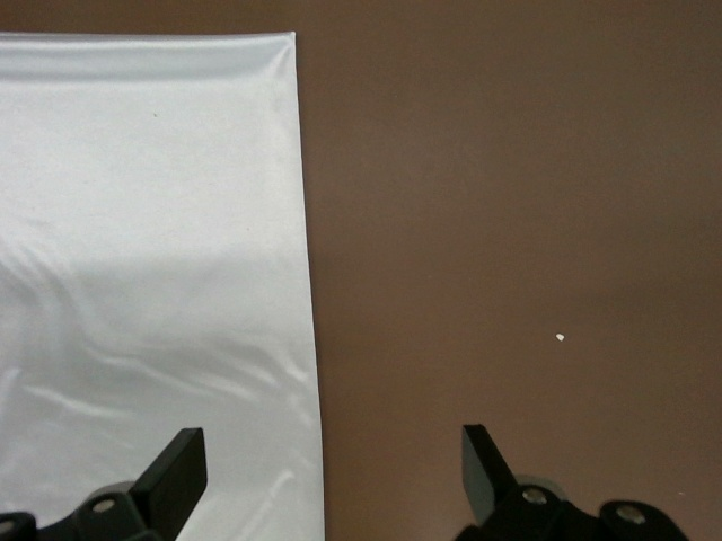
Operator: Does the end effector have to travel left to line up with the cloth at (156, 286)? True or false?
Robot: true
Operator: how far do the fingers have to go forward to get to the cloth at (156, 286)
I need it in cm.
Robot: 31.6
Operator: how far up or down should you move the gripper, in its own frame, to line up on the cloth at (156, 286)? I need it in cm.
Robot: 0.8 up
